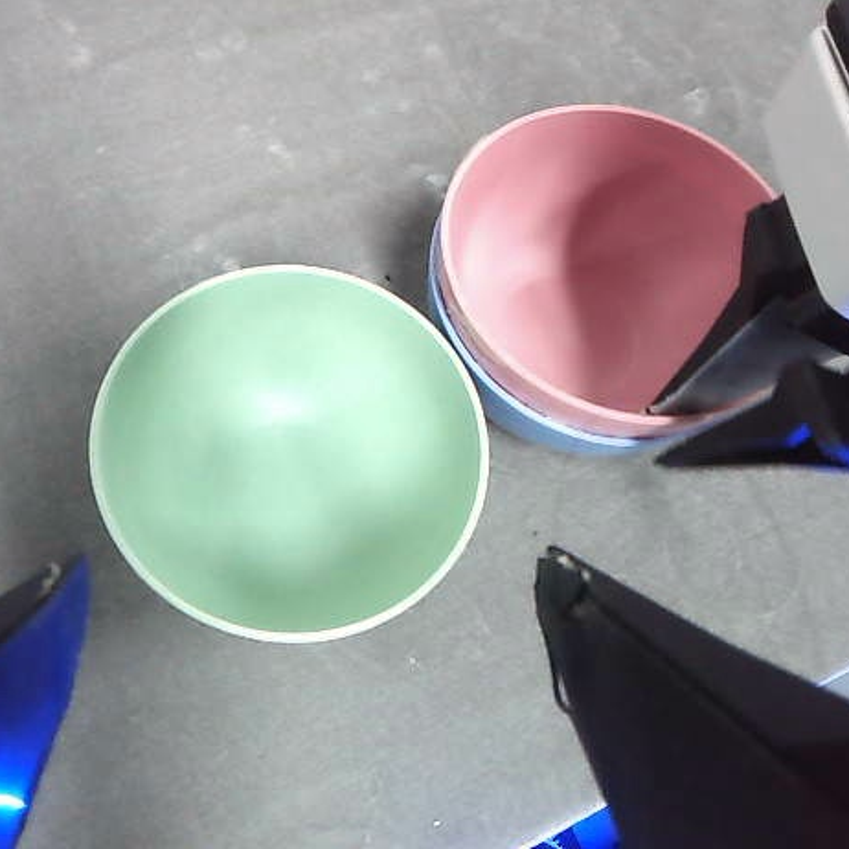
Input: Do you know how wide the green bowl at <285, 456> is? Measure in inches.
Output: Close to 5.9 inches.
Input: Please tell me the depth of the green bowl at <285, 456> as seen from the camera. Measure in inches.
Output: The depth is 15.5 inches.
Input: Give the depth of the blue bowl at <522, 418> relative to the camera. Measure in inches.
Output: About 13.5 inches.
